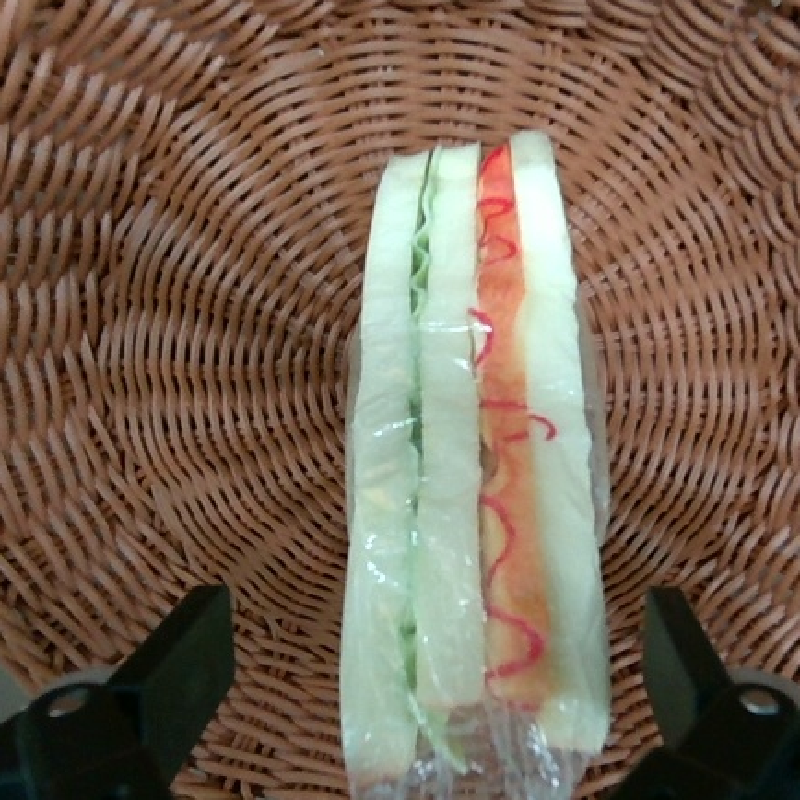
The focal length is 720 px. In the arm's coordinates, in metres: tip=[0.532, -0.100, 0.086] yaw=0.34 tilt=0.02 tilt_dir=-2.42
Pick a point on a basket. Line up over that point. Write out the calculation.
Basket: at (163, 107)
Where the gripper would land: (444, 599)
Gap right in the image: about -0.085 m
Gap up in the image: about 0.120 m
Image right, in the arm's axes = (cos(yaw), sin(yaw)) = (cos(0.34), sin(0.34)) = (0.943, 0.333)
Image up, in the arm's axes = (-sin(yaw), cos(yaw)) = (-0.333, 0.943)
Move = gap right * image right + gap up * image up = -0.085 * (0.943, 0.333) + 0.120 * (-0.333, 0.943) = (-0.120, 0.085) m
New position = tip + move = (0.532, -0.100) + (-0.120, 0.085) = (0.412, -0.015) m
Length of the move = sqrt((-0.120)^2 + 0.085^2) = 0.147 m
Already lined up (within 0.02 m)? 0.147 >= 0.02, so no
